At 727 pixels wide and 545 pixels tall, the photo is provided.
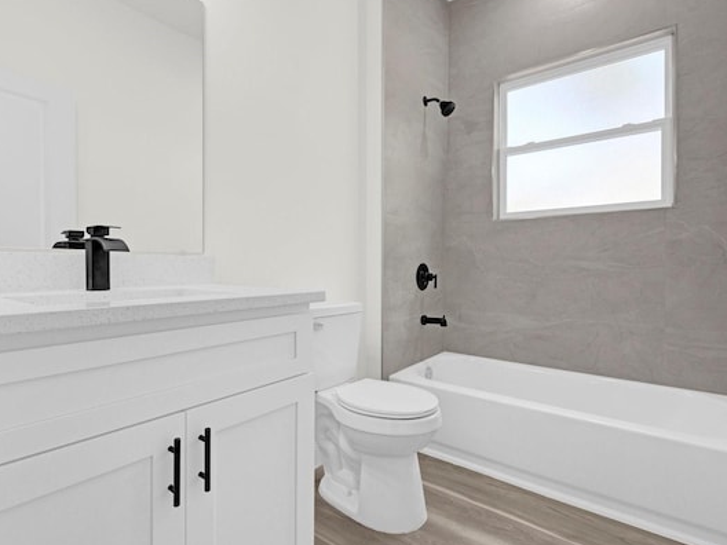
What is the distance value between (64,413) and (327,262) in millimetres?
1507

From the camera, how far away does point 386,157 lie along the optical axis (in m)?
2.33

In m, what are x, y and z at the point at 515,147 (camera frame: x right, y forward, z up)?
(0.97, 2.75, 0.80)

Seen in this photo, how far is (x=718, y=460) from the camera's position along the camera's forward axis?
5.00 feet

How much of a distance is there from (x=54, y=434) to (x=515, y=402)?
1.79 m

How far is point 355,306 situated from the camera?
1.90 meters

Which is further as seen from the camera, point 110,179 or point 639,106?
point 639,106

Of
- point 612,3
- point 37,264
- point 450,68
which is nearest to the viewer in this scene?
point 37,264

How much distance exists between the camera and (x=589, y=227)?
2.45m

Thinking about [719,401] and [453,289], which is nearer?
[719,401]

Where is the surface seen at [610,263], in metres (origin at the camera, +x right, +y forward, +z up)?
(1.35, 2.39, 0.05)

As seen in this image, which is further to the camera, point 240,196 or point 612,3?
point 612,3

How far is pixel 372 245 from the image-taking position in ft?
7.66

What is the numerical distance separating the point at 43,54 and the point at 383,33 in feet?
5.50

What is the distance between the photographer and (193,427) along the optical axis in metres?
0.85

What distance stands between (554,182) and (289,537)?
2395mm

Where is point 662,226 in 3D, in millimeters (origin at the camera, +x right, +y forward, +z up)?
(1535, 2254, 238)

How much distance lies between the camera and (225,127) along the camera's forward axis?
162 centimetres

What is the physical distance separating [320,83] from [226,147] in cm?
70

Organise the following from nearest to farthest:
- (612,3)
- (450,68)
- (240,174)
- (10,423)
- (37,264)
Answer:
(10,423), (37,264), (240,174), (612,3), (450,68)

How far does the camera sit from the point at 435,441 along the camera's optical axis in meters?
2.18

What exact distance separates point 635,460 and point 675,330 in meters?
0.90

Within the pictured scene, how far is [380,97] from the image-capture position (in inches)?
90.2
